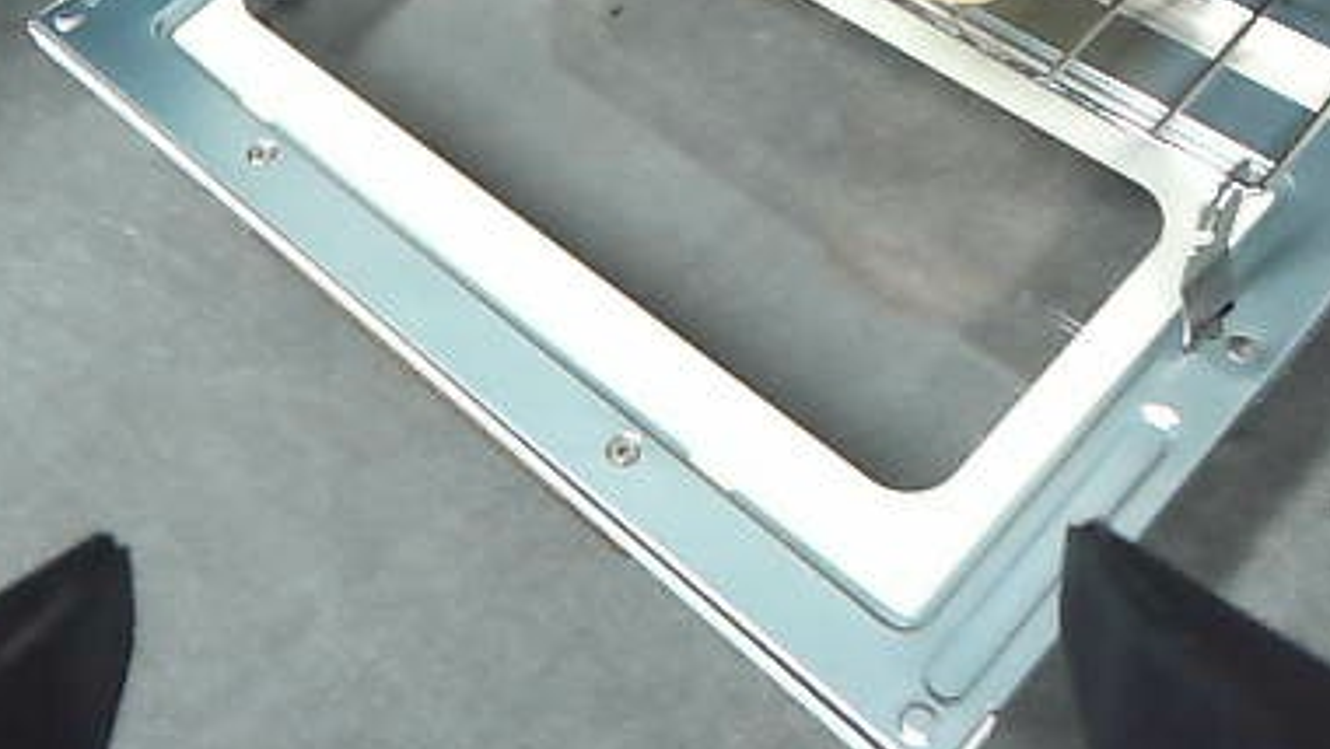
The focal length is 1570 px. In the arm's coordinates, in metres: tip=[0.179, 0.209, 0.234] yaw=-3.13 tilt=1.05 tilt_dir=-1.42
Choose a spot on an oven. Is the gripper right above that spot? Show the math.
Oven: at (852, 285)
Going straight down, the gripper lands: below the picture
Gap right in the picture ≈ 0.014 m
Gap up in the picture ≈ 0.168 m
Picture right, in the arm's axes = (cos(yaw), sin(yaw)) = (cos(-3.13), sin(-3.13)) = (-1.000, -0.012)
Picture up, in the arm's axes = (-sin(yaw), cos(yaw)) = (0.012, -1.000)
Move = gap right · picture right + gap up · picture up = 0.014 · (-1.000, -0.012) + 0.168 · (0.012, -1.000) = (-0.012, -0.168) m
Target = tip + move = (0.179, 0.209) + (-0.012, -0.168) = (0.167, 0.041) m
Distance to move = √((-0.012)² + (-0.168)²) = 0.168 m
Lined up (within 0.02 m)? 0.168 ≥ 0.02, so no
